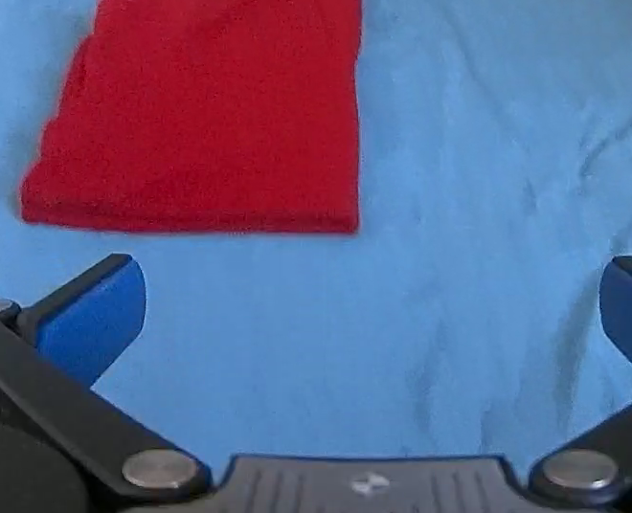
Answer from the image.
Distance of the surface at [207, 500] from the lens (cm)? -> 6.0cm
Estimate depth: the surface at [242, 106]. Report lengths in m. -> 0.541m
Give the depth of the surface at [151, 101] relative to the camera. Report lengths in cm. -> 55.2cm
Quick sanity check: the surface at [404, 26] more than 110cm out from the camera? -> nope
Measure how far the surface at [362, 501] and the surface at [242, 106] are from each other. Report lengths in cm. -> 50.4cm
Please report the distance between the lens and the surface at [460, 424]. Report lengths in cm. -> 38.8cm
